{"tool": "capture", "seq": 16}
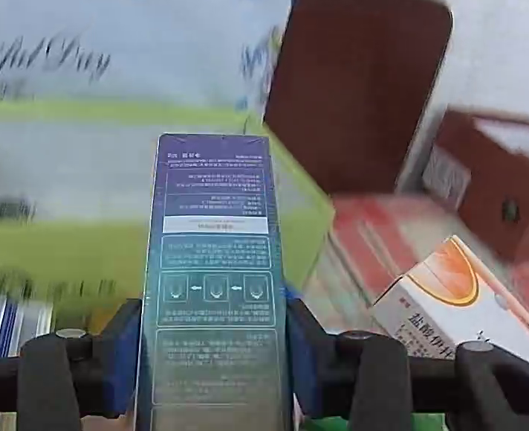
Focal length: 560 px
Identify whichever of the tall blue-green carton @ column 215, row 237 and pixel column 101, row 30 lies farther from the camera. pixel column 101, row 30
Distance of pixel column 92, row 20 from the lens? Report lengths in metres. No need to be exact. 0.39
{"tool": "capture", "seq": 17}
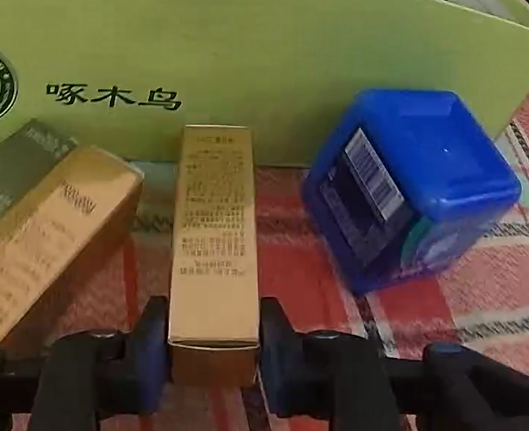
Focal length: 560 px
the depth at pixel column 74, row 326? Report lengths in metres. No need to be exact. 0.15
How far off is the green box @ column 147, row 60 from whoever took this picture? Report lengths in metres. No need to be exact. 0.16
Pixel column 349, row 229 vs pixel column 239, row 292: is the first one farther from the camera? yes
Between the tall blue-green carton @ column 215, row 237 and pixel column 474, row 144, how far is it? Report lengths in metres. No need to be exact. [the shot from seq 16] 0.53
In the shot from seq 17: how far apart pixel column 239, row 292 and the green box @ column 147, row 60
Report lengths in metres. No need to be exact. 0.08
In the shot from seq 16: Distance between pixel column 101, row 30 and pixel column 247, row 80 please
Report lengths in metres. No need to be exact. 0.14
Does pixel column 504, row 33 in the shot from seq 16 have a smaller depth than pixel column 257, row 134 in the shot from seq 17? no
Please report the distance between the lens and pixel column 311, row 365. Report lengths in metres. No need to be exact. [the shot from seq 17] 0.10
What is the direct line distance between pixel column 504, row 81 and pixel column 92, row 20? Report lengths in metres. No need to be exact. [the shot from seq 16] 0.54
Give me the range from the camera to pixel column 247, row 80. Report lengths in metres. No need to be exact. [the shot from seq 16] 0.49
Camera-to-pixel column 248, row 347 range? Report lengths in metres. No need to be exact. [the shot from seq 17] 0.12
